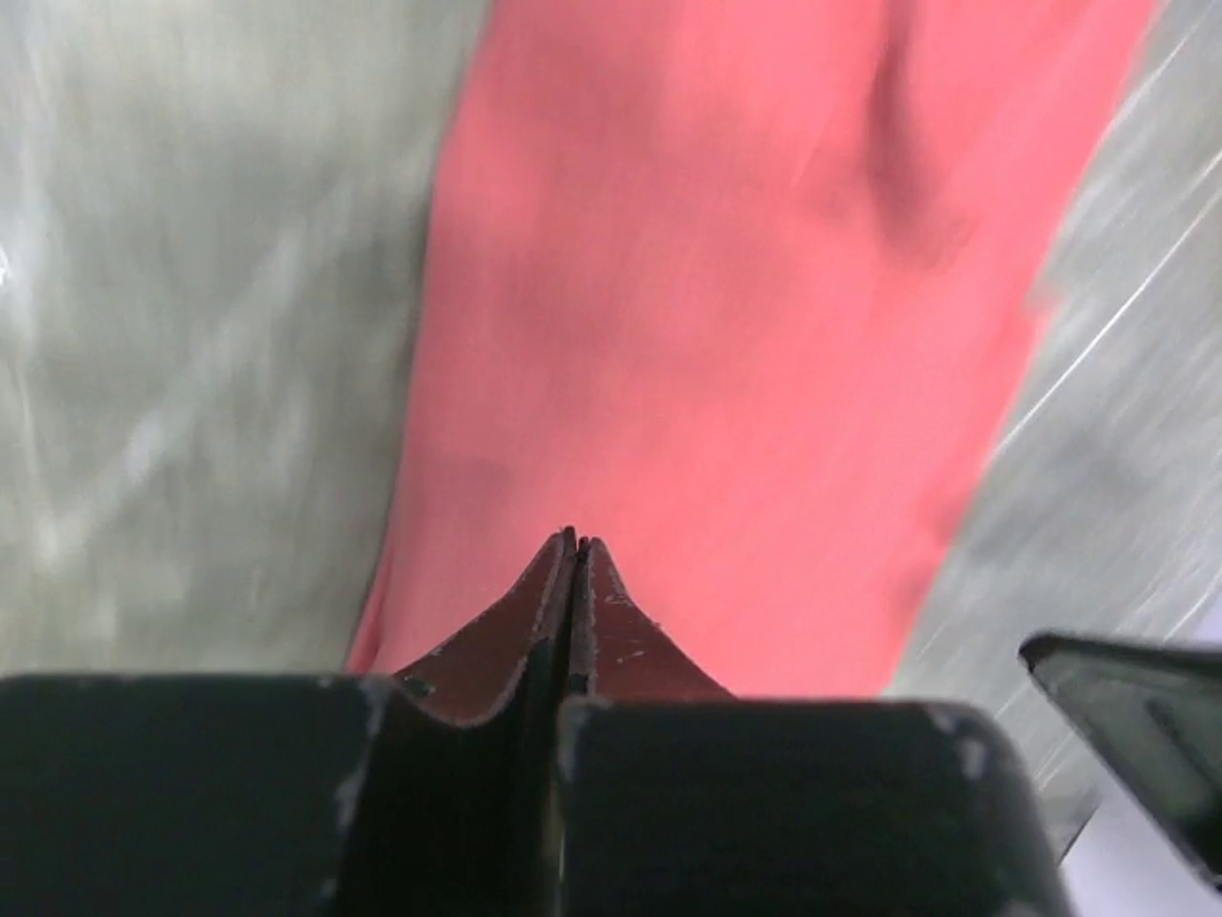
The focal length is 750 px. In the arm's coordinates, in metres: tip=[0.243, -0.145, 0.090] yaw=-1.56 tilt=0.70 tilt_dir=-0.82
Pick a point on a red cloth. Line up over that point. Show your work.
Red cloth: at (739, 237)
Spot straight below the gripper: (438, 419)
Error right in the picture ~ 0.103 m
Error up in the picture ~ 0.044 m
Picture right, in the arm's axes = (cos(yaw), sin(yaw)) = (cos(-1.56), sin(-1.56)) = (0.011, -1.000)
Picture up, in the arm's axes = (-sin(yaw), cos(yaw)) = (1.000, 0.011)
Move = error right * picture right + error up * picture up = 0.103 * (0.011, -1.000) + 0.044 * (1.000, 0.011) = (0.045, -0.103) m
New position = tip + move = (0.243, -0.145) + (0.045, -0.103) = (0.288, -0.248) m
Distance to move = sqrt(0.045**2 + (-0.103)**2) = 0.112 m
Lined up before moving (within 0.02 m)? 0.112 >= 0.02, so no
